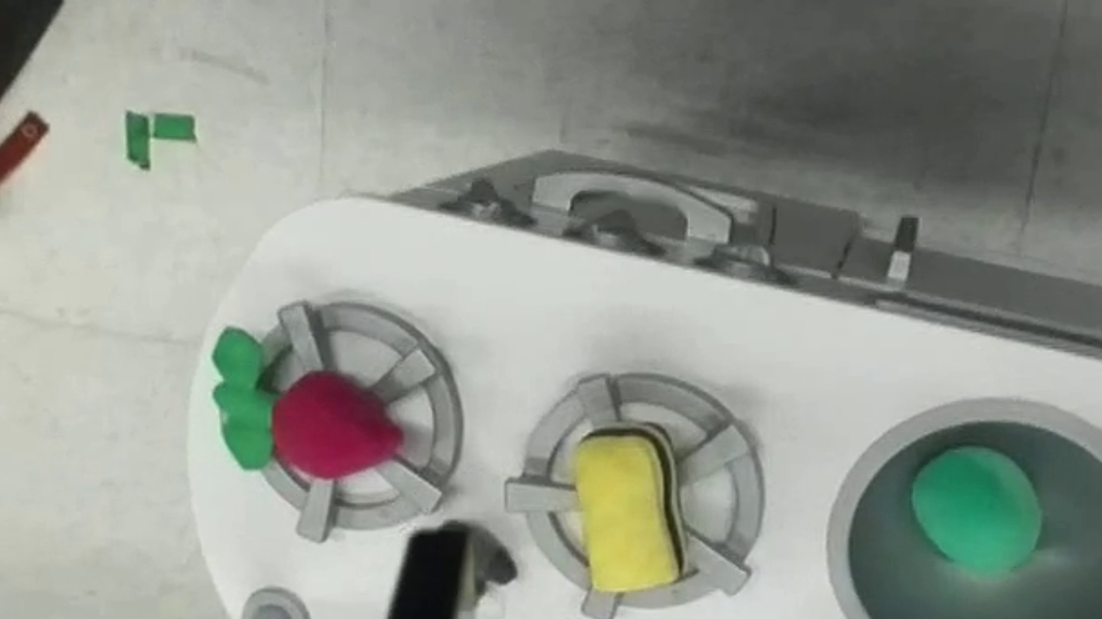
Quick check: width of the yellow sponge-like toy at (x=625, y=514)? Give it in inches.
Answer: 1.8 in
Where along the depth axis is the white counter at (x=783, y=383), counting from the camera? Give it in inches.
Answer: 26.8 in
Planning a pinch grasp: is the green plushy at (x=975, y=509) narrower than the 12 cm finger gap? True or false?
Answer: true
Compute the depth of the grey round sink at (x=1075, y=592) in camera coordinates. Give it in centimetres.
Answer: 66.9 cm
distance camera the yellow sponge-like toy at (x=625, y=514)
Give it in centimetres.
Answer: 65.9 cm
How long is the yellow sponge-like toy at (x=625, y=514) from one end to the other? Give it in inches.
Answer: 3.2 in
